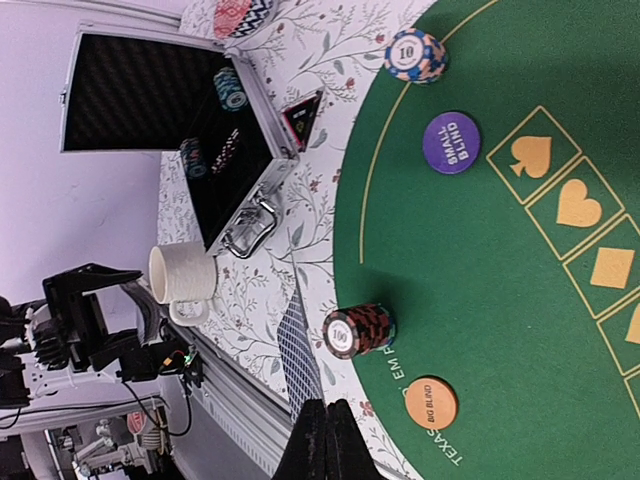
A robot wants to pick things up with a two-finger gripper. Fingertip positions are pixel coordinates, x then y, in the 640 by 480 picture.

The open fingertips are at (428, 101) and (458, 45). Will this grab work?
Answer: Yes

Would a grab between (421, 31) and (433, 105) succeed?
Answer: Yes

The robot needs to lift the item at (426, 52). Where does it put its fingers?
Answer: [[405, 97], [450, 36]]

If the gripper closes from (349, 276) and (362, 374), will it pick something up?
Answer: Yes

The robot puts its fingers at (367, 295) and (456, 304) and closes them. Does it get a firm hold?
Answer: No

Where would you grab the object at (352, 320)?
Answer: [[353, 293], [377, 361]]

